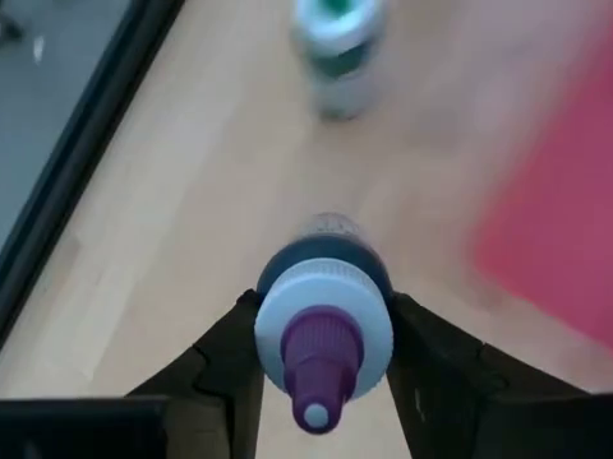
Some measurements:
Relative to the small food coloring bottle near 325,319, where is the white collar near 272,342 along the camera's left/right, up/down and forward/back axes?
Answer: Left: 1 cm, down: 1 cm and forward: 1 cm.
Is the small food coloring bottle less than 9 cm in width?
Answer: Yep.
